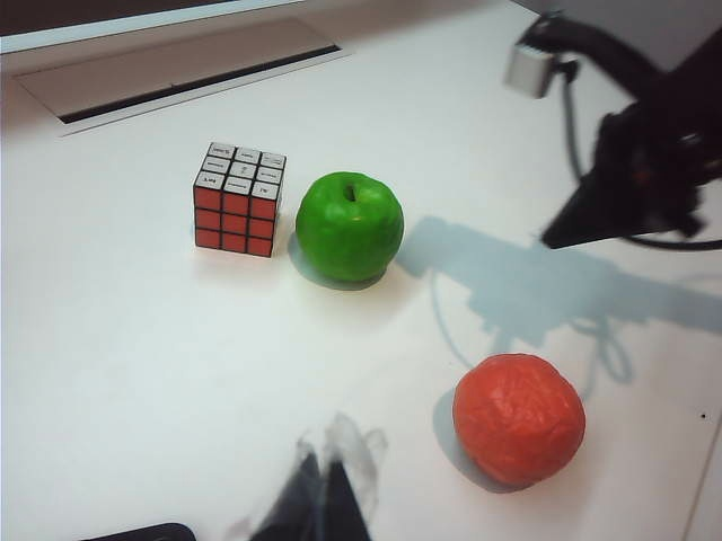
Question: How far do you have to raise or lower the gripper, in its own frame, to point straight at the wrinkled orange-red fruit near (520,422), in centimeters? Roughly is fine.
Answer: down: 12 centimeters

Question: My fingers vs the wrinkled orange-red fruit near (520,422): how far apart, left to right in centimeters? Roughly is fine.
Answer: right: 9 centimeters

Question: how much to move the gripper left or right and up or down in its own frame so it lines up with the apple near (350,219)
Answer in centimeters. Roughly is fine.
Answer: left: 1 centimeter, then down: 6 centimeters

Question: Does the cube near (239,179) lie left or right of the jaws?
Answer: left

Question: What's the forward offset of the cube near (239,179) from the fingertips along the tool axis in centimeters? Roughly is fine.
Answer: approx. 28 centimeters

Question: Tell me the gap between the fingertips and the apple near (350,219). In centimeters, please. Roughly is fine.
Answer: approx. 26 centimeters

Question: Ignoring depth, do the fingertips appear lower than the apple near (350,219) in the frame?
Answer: yes

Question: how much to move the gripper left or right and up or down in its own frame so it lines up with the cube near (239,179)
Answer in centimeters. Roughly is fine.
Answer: left: 9 centimeters and down: 4 centimeters

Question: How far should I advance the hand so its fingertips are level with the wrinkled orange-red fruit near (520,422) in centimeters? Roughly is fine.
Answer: approx. 13 centimeters

